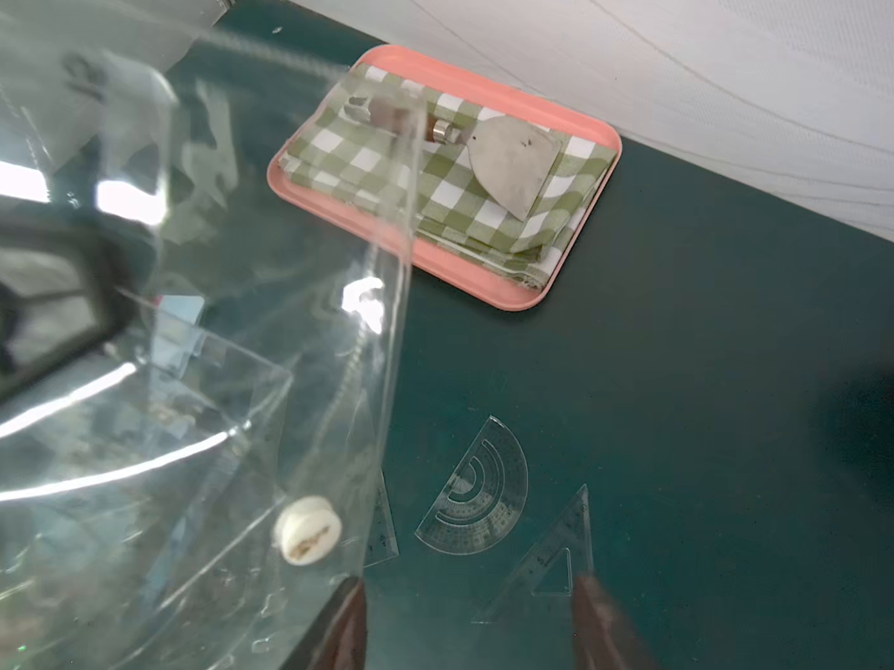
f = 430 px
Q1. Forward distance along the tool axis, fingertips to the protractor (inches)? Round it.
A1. Close to 7 in.

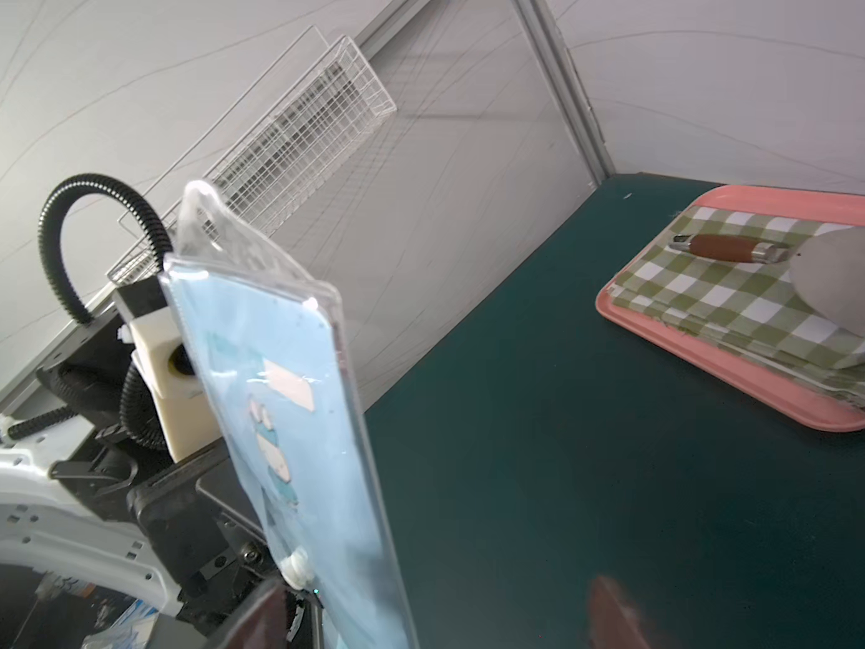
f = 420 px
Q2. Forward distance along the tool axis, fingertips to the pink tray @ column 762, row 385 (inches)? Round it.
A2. Close to 10 in.

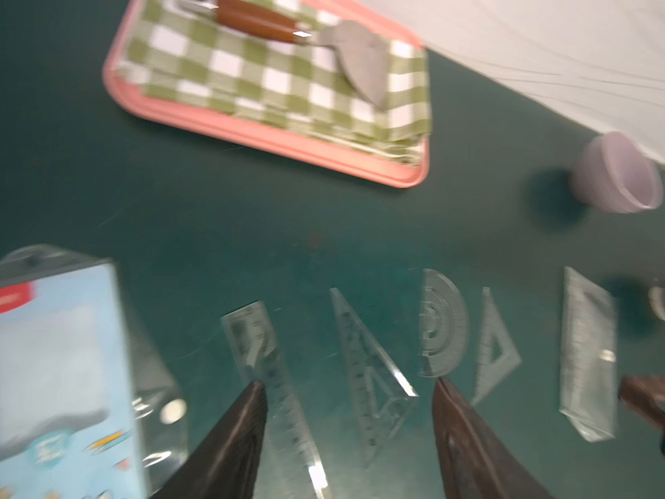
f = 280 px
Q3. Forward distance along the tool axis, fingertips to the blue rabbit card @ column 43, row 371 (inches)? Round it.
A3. Close to 2 in.

